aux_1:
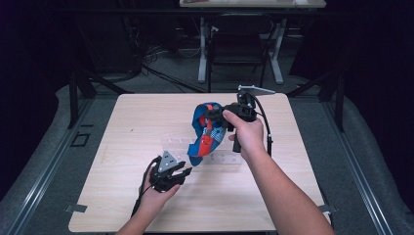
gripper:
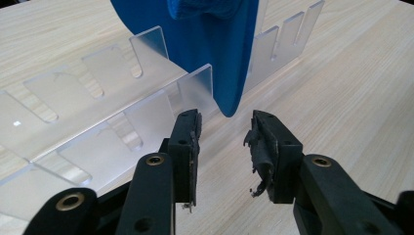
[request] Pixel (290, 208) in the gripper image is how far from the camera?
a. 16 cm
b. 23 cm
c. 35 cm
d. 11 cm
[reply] a
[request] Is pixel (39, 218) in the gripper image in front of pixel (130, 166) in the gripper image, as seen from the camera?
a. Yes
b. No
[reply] a
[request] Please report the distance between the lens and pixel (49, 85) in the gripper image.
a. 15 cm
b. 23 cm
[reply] a
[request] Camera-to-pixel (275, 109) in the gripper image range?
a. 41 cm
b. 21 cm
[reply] b
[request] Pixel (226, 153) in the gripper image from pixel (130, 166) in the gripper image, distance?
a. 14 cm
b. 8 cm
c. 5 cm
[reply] b
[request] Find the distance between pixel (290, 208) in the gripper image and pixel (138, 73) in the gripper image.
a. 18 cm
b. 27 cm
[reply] a
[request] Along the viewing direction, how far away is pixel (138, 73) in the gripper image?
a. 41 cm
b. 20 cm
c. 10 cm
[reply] b
